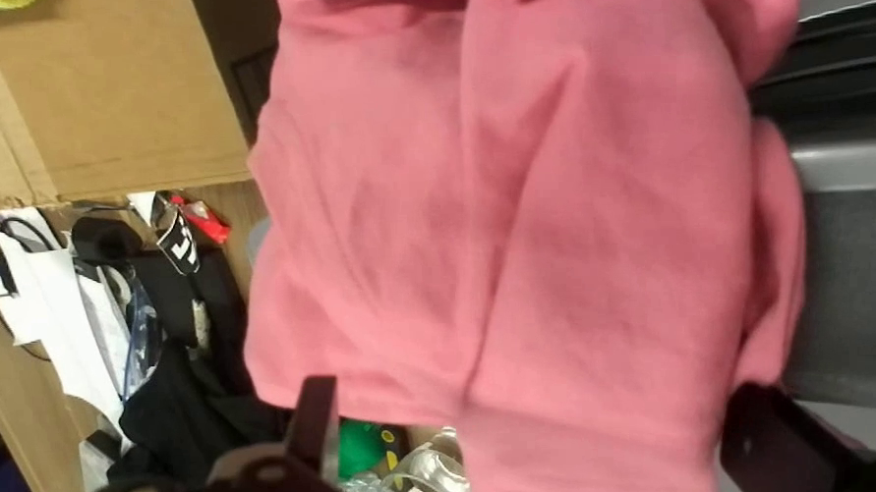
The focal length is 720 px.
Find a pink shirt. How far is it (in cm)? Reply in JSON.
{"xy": [531, 222], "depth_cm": 13.9}
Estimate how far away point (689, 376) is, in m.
0.137
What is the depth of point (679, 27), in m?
0.129
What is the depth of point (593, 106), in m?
0.130
